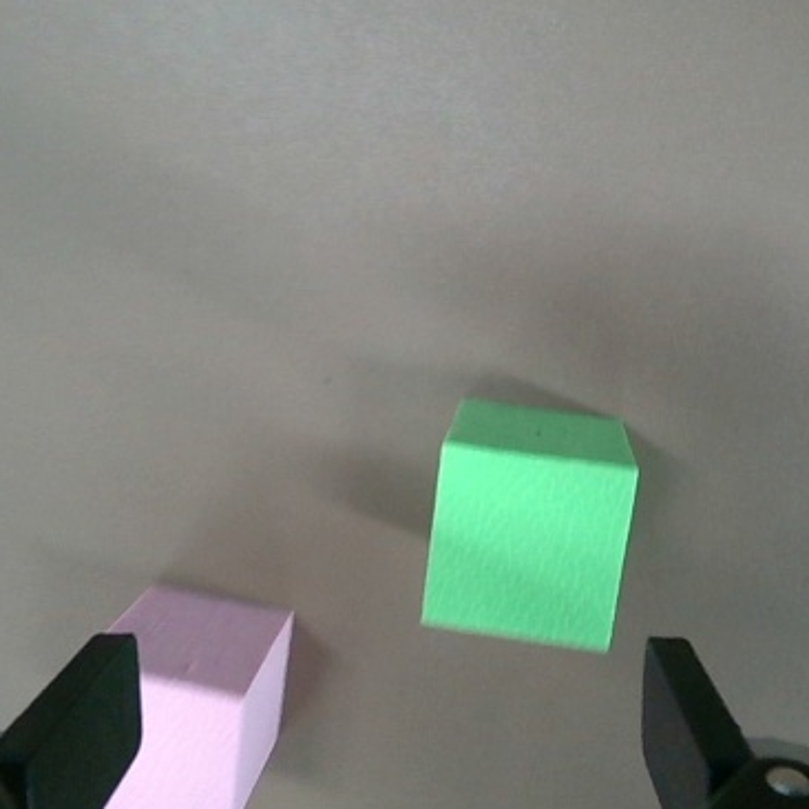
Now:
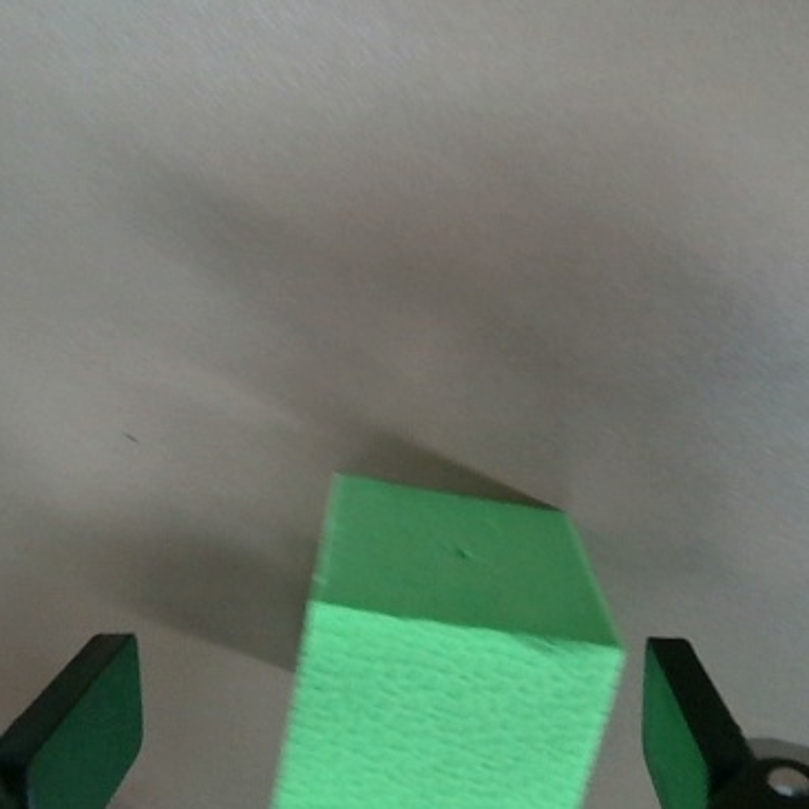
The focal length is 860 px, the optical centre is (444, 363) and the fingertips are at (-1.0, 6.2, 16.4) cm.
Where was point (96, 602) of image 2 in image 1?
[305, 496]
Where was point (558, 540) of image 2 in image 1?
[610, 432]
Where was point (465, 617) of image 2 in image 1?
[537, 452]
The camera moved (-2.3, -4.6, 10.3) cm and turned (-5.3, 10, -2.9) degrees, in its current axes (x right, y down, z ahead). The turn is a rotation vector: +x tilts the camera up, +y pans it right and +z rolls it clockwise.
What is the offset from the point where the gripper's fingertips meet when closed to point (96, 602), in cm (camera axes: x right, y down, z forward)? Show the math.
Match in image 1: (305, 496)
Lens distortion: small
Corrected for the turn = (305, 496) rotated by (5.3, -10, 2.9) degrees = (142, 408)
Shift in y = 408 − 602 = -194 px
Pixels from centre = 408 − 363 = 45 px
Depth = (focal length × move down − pixels from centre × move ahead) ÷ shift = (860 × (-4.6) − 45 × 10.3) ÷ (-194) = (-3956 − 463.5) ÷ (-194) = -4419.5 ÷ (-194) = 22.8 cm
Right of the camera = (x − centre x) × depth ÷ focal length = (96 − 444) × 22.8 ÷ 860 = -9.2 cm
Down from the camera = (y − centre y) × depth ÷ focal length = (602 − 363) × 22.8 ÷ 860 = 6.3 cm
Offset = (right, down, depth) − fingertips = (-9.2, 6.3, 22.8) − (-1.0, 6.2, 16.4) = (-8.2, 0.1, 6.4) cm
Between the fingers? no
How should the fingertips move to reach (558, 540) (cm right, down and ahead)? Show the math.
Match in image 1: (610, 432)
Lens distortion: small
Corrected for the turn = (610, 432) rotated by (5.3, -10, 2.9) degrees = (456, 356)
Shift in y = 356 − 540 = -184 px
Pixels from centre = 356 − 363 = -7 px
Depth = (focal length × move down − pixels from centre × move ahead) ÷ shift = (860 × (-4.6) − (-7) × 10.3) ÷ (-184) = (-3956 − (-72.1)) ÷ (-184) = -3883.9 ÷ (-184) = 21.1 cm
Right of the camera = (x − centre x) × depth ÷ focal length = (558 − 444) × 21.1 ÷ 860 = 2.8 cm
Down from the camera = (y − centre y) × depth ÷ focal length = (540 − 363) × 21.1 ÷ 860 = 4.3 cm
Offset = (right, down, depth) − fingertips = (2.8, 4.3, 21.1) − (-1.0, 6.2, 16.4) = (3.8, -1.9, 4.7) cm
Between the fingers? no
